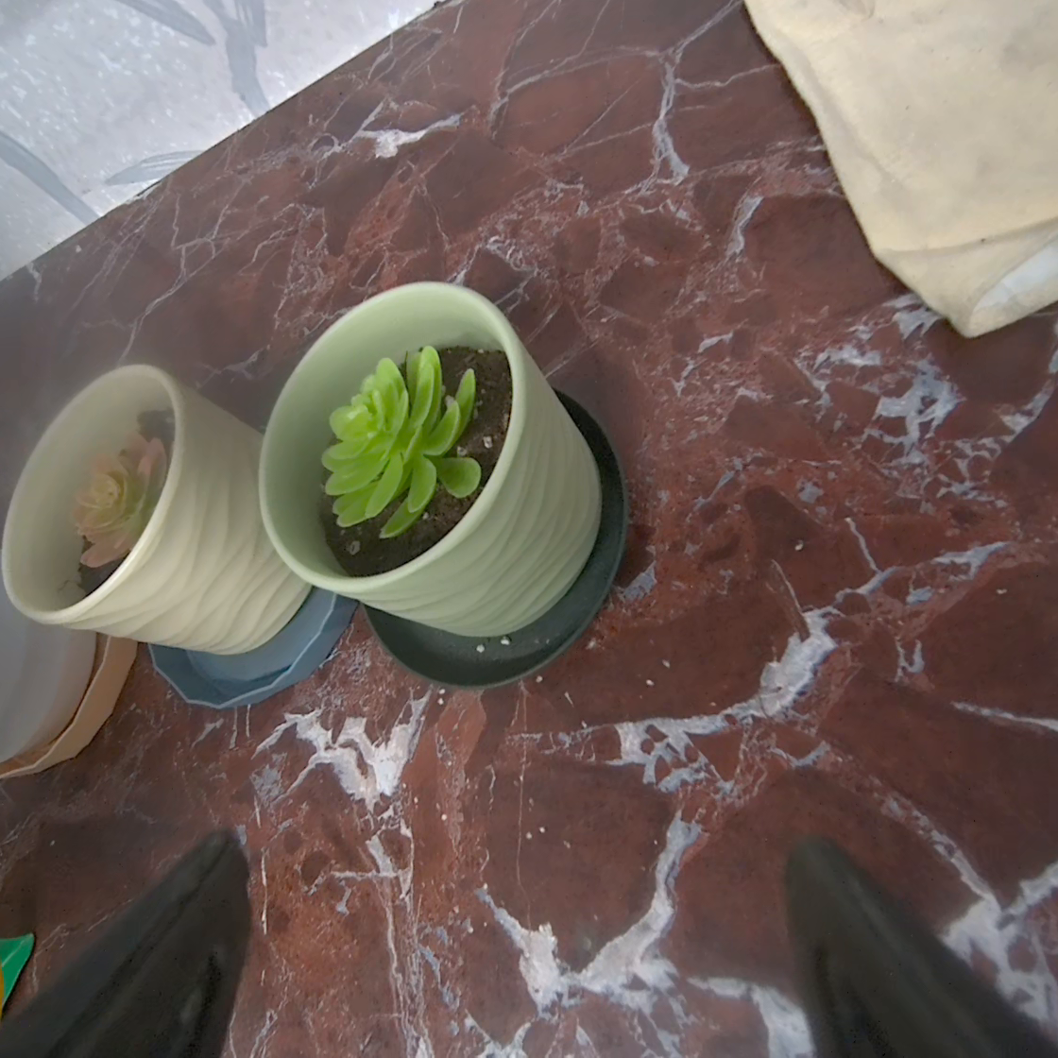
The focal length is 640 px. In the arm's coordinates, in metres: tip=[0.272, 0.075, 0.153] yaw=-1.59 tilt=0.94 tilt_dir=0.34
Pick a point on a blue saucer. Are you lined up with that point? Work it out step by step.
Blue saucer: pixel (216, 682)
Spot straight below the gripper: (703, 814)
Gap right in the picture ≈ -0.235 m
Gap up in the picture ≈ 0.050 m
Picture right, in the arm's axes = (cos(yaw), sin(yaw)) = (cos(-1.59), sin(-1.59)) = (-0.019, -1.000)
Picture up, in the arm's axes = (-sin(yaw), cos(yaw)) = (1.000, -0.019)
Move = gap right × picture right + gap up × picture up = -0.235 × (-0.019, -1.000) + 0.050 × (1.000, -0.019) = (0.054, 0.234) m
Target = tip + move = (0.272, 0.075) + (0.054, 0.234) = (0.326, 0.309) m
Length of the move = √(0.054² + 0.234²) = 0.240 m
Lined up (within 0.02 m)? 0.240 ≥ 0.02, so no
